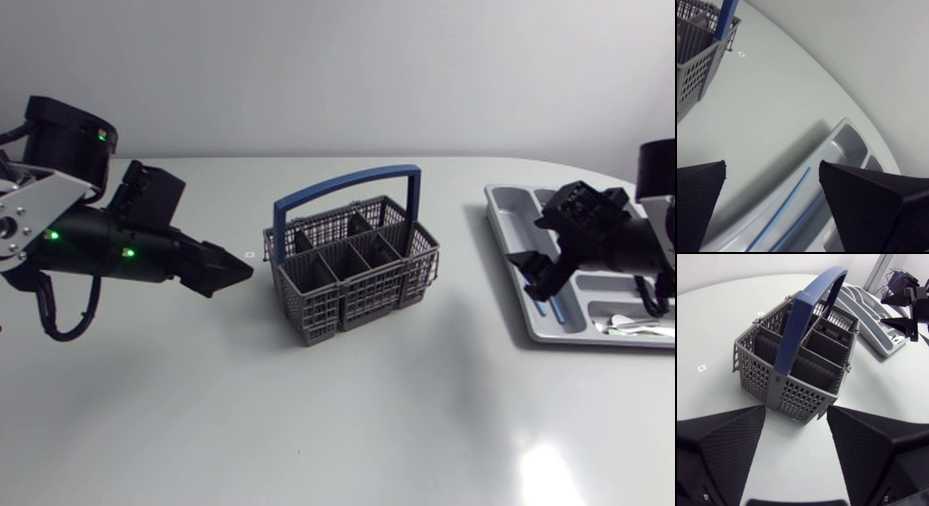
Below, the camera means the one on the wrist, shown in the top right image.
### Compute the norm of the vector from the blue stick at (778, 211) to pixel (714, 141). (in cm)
13.2 cm

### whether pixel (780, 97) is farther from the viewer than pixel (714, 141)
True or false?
True

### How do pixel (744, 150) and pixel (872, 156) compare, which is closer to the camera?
Pixel (744, 150)

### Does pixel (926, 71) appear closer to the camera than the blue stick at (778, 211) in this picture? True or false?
False

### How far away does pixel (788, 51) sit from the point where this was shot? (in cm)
49.9 cm

